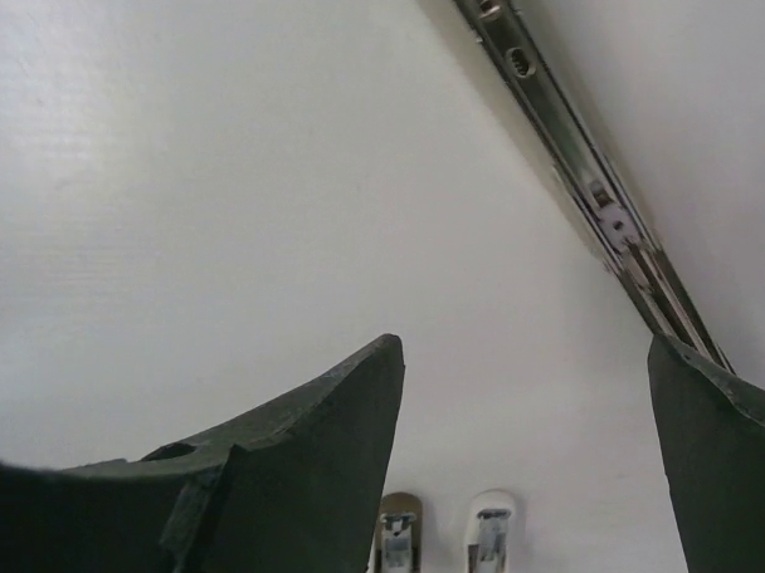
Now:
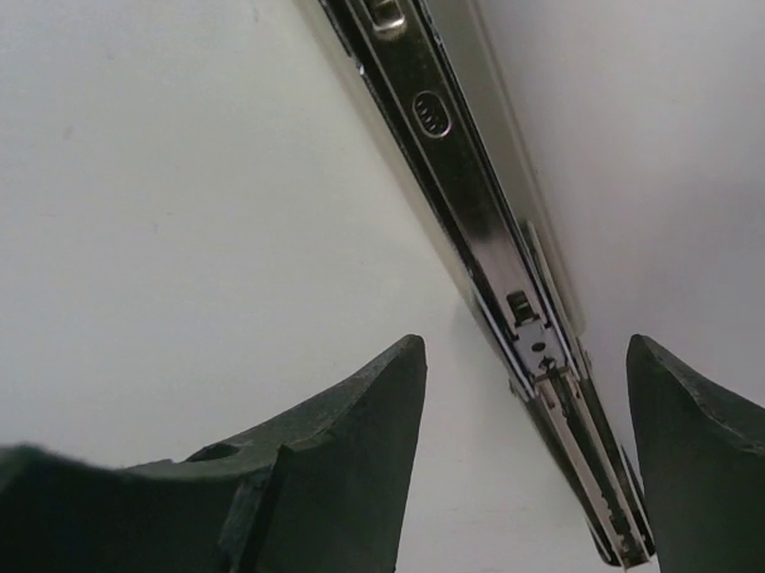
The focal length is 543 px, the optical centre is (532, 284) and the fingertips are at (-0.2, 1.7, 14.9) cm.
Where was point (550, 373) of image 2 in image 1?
[632, 249]
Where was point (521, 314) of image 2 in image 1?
[602, 200]
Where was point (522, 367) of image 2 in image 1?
[610, 244]
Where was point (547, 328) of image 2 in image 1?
[622, 210]
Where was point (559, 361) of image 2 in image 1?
[636, 236]
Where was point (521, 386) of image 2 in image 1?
[612, 260]
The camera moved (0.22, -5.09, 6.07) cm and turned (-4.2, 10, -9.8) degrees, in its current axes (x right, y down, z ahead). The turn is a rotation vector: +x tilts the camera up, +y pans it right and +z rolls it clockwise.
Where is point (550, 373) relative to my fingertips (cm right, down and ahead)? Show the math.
Same point in image 1: (632, 249)
Lens distortion: small
With the camera's turn undone = (632, 249) rotated by (4.2, -10, 9.8) degrees = (545, 219)
Parallax in y = 219 - 373 = -154 px
Pixels from centre = 219 - 284 = -65 px
Depth = (focal length * move down - pixels from centre * move ahead) / parallax = (543 * (-5.09) - (-65) * 6.07) / (-154) = (-2763.87 - (-394.55)) / (-154) = -2369.32 / (-154) = 15.4 cm
Right of the camera = (x - centre x) * depth / focal length = (550 - 532) * 15.4 / 543 = 0.5 cm
Down from the camera = (y - centre y) * depth / focal length = (373 - 284) * 15.4 / 543 = 2.5 cm
Offset = (right, down, depth) - fingertips = (0.5, 2.5, 15.4) - (-0.2, 1.7, 14.9) = (0.7, 0.8, 0.5) cm
Between the fingers? yes
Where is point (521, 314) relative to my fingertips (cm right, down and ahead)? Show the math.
Same point in image 1: (602, 200)
Lens distortion: small
With the camera's turn undone = (602, 200) rotated by (4.2, -10, 9.8) degrees = (524, 165)
Parallax in y = 165 - 314 = -149 px
Pixels from centre = 165 - 284 = -119 px
Depth = (focal length * move down - pixels from centre * move ahead) / parallax = (543 * (-5.09) - (-119) * 6.07) / (-149) = (-2763.87 - (-722.33)) / (-149) = -2041.54 / (-149) = 13.7 cm
Right of the camera = (x - centre x) * depth / focal length = (521 - 532) * 13.7 / 543 = -0.3 cm
Down from the camera = (y - centre y) * depth / focal length = (314 - 284) * 13.7 / 543 = 0.8 cm
Offset = (right, down, depth) - fingertips = (-0.3, 0.8, 13.7) - (-0.2, 1.7, 14.9) = (-0.1, -0.9, -1.2) cm
Between the fingers? maybe
